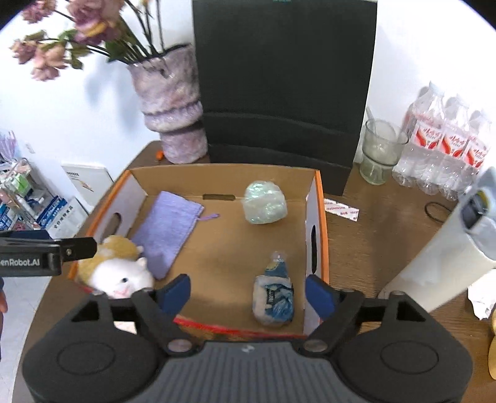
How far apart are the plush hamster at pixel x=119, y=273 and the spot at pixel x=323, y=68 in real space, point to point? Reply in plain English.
Roughly 13.8 inches in a straight line.
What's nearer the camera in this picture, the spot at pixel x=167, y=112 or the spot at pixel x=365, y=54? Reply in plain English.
The spot at pixel x=365, y=54 is in front.
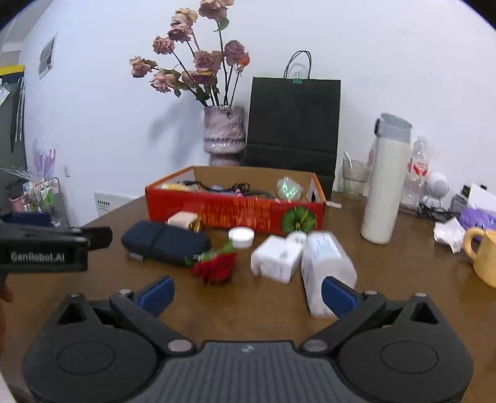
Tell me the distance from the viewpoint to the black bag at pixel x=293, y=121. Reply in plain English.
I'd say 22.0 inches.
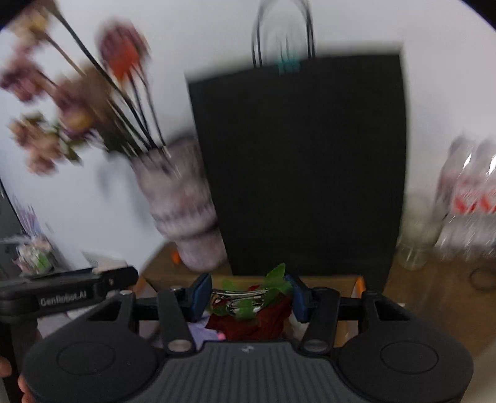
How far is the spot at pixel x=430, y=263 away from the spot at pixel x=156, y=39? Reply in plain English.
About 24.7 inches, straight-line.
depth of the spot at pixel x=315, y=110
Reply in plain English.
It's roughly 8.3 inches from the lens.
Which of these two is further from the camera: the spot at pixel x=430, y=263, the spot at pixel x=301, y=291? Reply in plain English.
The spot at pixel x=430, y=263 is the farther one.
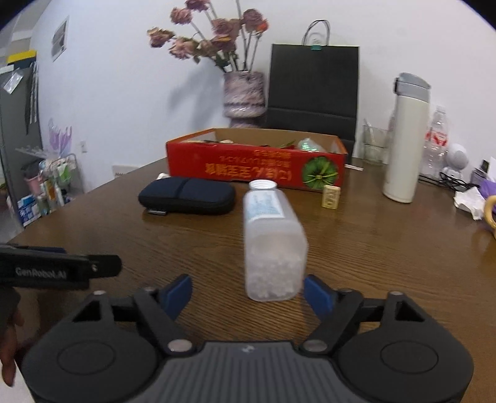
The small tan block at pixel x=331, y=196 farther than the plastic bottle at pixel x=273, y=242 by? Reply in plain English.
Around 6.3 inches deeper.
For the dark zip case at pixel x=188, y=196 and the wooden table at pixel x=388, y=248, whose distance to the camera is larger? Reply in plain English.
I think the dark zip case.
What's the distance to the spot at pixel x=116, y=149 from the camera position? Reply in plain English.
Around 43.8 inches.
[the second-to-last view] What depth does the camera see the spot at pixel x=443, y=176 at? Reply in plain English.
It's 10.5 inches away.
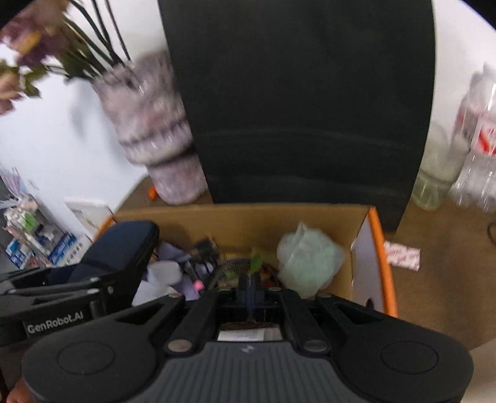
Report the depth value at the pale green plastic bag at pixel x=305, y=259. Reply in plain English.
The depth is 7.8 inches.
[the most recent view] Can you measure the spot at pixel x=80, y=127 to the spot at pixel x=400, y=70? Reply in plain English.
It's about 26.2 inches.
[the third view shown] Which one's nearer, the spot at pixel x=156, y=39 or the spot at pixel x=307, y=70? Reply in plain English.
Closer: the spot at pixel x=307, y=70
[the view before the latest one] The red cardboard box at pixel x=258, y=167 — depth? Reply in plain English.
Looks like 14.7 inches.
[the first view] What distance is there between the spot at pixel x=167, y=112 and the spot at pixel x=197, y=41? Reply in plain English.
Straight line: 5.7 inches.
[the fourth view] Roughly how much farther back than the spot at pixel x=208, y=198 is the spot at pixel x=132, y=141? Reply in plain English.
Roughly 28.8 inches.
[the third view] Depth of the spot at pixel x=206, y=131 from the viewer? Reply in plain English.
Estimated at 10.5 inches.
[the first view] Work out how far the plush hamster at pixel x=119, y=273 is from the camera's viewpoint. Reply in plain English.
Somewhere near 9.1 inches.
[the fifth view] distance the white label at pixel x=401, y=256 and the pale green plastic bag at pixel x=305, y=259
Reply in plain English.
Looks like 5.3 inches.
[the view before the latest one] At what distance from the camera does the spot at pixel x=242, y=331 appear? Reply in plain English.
6.0 inches from the camera.
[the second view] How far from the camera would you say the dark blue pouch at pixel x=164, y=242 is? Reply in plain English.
Maybe 12.1 inches.
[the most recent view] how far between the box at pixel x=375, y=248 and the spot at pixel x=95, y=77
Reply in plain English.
Approximately 14.6 inches.
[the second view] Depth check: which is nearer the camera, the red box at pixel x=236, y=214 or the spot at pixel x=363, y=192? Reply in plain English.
I'd say the red box at pixel x=236, y=214.
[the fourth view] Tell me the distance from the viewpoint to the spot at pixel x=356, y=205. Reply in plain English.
Depth: 13.1 inches.
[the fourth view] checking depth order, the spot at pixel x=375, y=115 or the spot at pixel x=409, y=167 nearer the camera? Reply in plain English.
the spot at pixel x=409, y=167
